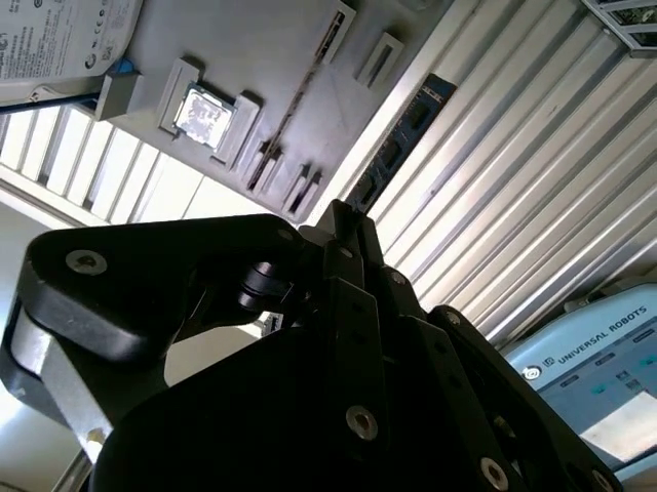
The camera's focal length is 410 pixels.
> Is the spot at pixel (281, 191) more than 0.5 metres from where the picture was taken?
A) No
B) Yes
A
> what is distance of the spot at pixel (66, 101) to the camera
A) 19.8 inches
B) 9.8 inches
B
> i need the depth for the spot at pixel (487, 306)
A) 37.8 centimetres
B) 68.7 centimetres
A
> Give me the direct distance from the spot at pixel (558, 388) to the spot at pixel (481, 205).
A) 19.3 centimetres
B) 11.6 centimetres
A
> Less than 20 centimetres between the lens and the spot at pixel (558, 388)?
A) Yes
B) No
B
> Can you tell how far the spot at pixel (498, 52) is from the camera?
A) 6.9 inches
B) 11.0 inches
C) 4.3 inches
B
